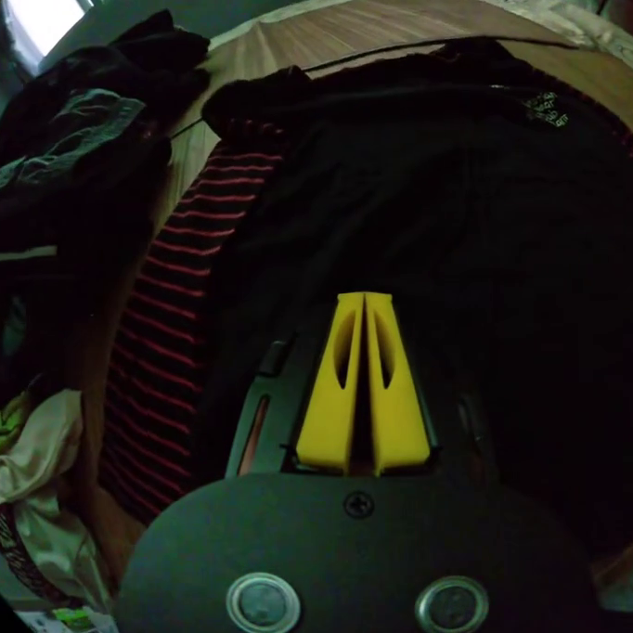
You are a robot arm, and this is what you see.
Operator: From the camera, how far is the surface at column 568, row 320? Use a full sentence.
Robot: The estimated depth of the surface at column 568, row 320 from the camera is 162 mm.
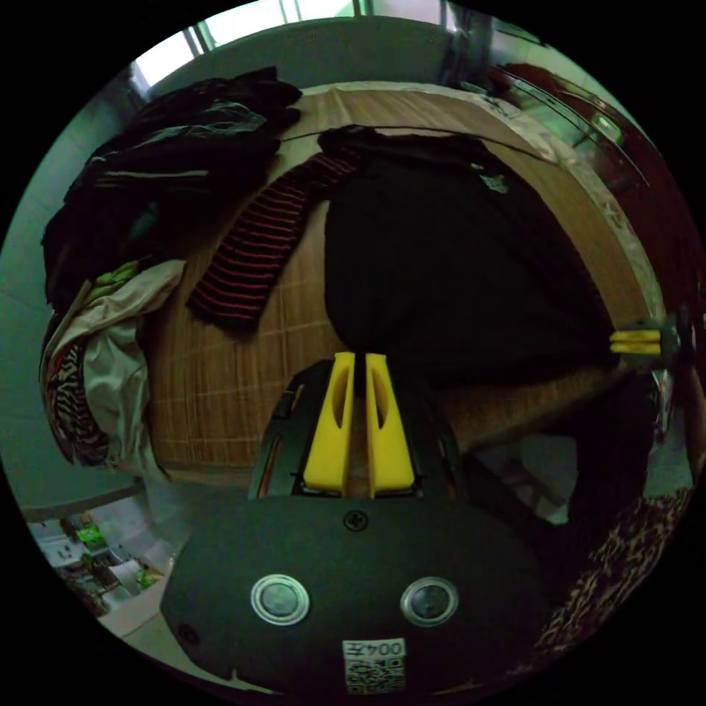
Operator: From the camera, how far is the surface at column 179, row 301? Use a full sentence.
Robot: The estimated depth of the surface at column 179, row 301 from the camera is 367 mm.
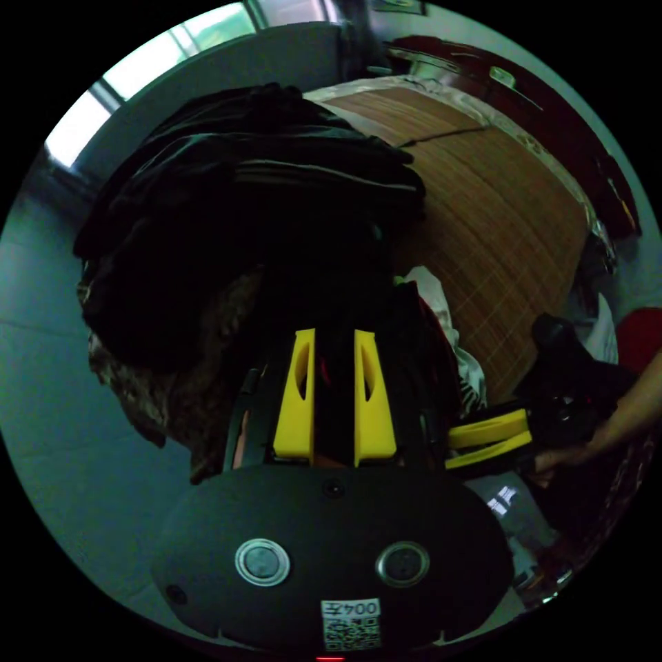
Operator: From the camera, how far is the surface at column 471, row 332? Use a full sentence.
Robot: The estimated depth of the surface at column 471, row 332 from the camera is 491 mm.
